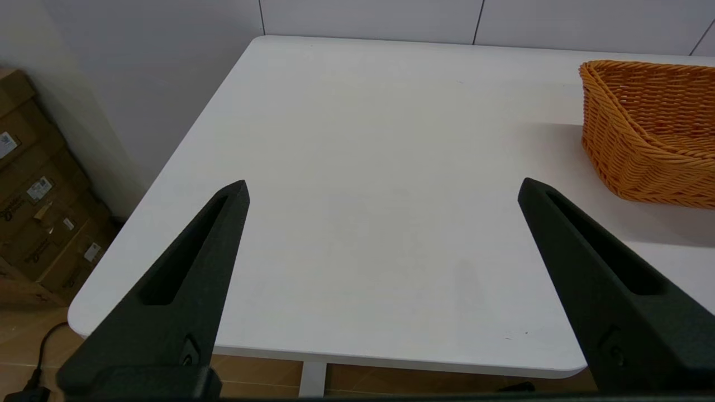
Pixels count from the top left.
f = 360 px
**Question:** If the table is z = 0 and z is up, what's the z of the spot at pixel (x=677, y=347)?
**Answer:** 214 mm

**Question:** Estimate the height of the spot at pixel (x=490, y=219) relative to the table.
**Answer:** 0 mm

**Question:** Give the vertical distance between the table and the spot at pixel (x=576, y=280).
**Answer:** 199 mm

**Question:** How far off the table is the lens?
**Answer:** 275 mm

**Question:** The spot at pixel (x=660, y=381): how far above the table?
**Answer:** 209 mm

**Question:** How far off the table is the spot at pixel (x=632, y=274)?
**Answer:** 208 mm

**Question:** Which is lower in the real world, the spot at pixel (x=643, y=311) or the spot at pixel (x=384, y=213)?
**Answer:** the spot at pixel (x=384, y=213)

